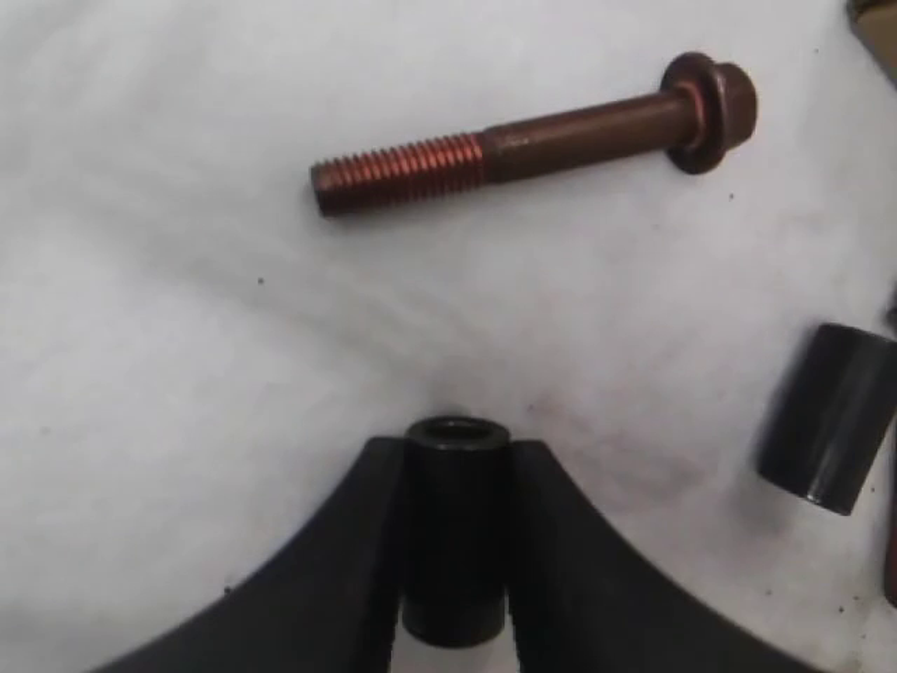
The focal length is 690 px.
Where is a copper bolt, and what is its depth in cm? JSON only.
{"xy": [702, 115], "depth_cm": 11.8}
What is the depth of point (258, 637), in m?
0.063
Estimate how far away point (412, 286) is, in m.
0.120
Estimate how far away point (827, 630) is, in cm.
15.9
